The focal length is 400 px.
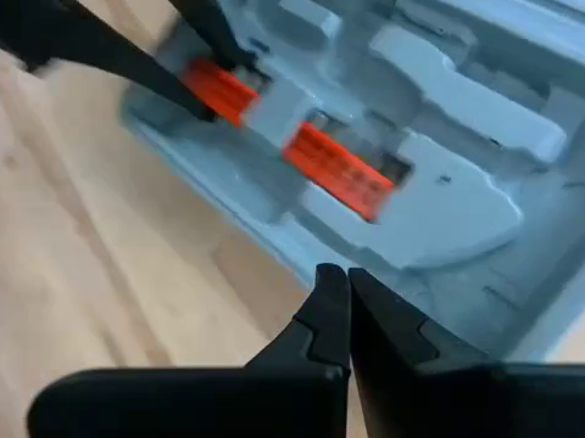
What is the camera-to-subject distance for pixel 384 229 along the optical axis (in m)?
0.145

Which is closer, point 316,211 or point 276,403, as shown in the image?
point 276,403

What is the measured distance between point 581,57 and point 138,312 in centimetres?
20.9

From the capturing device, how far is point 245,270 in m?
0.180

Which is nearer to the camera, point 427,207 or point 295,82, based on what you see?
point 427,207

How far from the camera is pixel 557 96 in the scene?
0.438 ft

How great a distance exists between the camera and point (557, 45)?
0.418ft

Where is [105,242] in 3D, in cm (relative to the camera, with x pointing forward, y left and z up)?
(21.3, 9.8, -1.2)

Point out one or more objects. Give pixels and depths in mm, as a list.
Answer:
- case (472, 207): 134 mm
- strip (332, 164): 159 mm

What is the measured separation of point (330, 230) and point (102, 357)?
0.438ft

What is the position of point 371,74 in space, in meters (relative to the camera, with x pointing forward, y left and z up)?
(0.165, -0.033, 0.060)

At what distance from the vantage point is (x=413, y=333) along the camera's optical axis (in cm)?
6.7

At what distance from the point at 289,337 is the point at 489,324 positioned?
91mm

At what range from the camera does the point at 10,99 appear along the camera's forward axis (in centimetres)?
26.3

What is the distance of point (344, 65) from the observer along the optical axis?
173 millimetres

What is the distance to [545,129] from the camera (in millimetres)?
127

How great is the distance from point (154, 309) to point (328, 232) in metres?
0.097

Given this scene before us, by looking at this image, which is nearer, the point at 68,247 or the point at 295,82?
the point at 295,82
